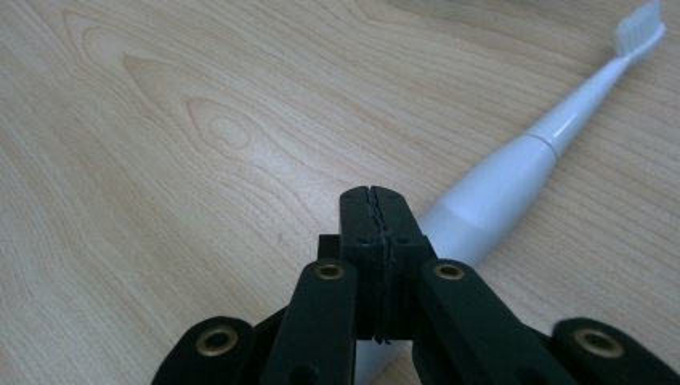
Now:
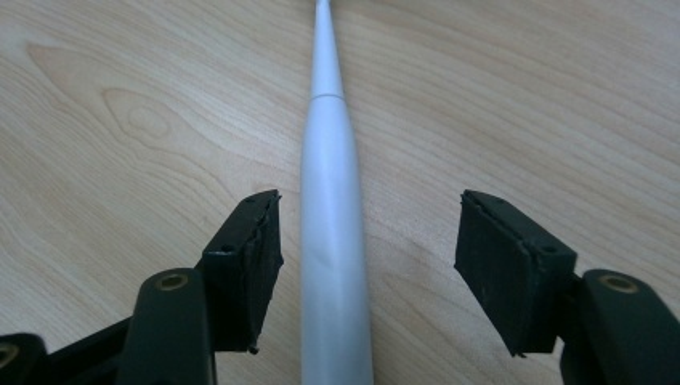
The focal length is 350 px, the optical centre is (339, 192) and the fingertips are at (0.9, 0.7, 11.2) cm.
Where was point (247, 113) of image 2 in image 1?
[333, 129]
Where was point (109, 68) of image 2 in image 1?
[197, 79]
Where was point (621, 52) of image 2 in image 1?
out of view
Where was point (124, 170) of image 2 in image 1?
[198, 179]
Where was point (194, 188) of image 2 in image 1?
[271, 203]
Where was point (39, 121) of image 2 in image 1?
[123, 125]
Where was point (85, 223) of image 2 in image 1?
[153, 230]
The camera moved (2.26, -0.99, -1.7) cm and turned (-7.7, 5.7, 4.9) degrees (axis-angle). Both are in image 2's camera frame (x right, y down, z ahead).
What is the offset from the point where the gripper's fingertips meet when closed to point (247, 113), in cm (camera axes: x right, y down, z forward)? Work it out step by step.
Same point in image 1: (333, 129)
Lens distortion: small
With the camera's turn undone = (333, 129) rotated by (7.7, -5.7, -4.9) degrees = (289, 81)
Disparity in x = 289 - 247 = 42 px
Pixels from centre = 289 - 339 = -50 px
Depth = (focal length · move right - pixels from centre · move ahead) / disparity = (350 · 2.26 - (-50) · (-1.7)) / 42 = (791 - 85) / 42 = 706 / 42 = 16.8 cm
Right of the camera = (x - centre x) · depth / focal length = (247 - 339) · 16.8 / 350 = -4.4 cm
Down from the camera = (y - centre y) · depth / focal length = (113 - 192) · 16.8 / 350 = -3.8 cm
Offset = (right, down, depth) - fingertips = (-4.4, -3.8, 16.8) - (0.9, 0.7, 11.2) = (-5.3, -4.5, 5.6) cm
Would the fingertips close on that exact spot? no
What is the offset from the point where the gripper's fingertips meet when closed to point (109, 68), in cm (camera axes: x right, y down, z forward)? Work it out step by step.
Same point in image 1: (197, 79)
Lens distortion: small
With the camera's turn undone = (197, 79) rotated by (7.7, -5.7, -4.9) degrees = (133, 33)
Disparity in y = 33 - 68 = -35 px
Pixels from centre = 33 - 192 = -159 px
Depth = (focal length · move down - pixels from centre · move ahead) / disparity = (350 · (-0.99) - (-159) · (-1.7)) / (-35) = (-346.5 - 270.3) / (-35) = -616.8 / (-35) = 17.6 cm
Right of the camera = (x - centre x) · depth / focal length = (109 - 339) · 17.6 / 350 = -11.6 cm
Down from the camera = (y - centre y) · depth / focal length = (68 - 192) · 17.6 / 350 = -6.2 cm
Offset = (right, down, depth) - fingertips = (-11.6, -6.2, 17.6) - (0.9, 0.7, 11.2) = (-12.5, -6.9, 6.4) cm
Would the fingertips close on that exact spot? no
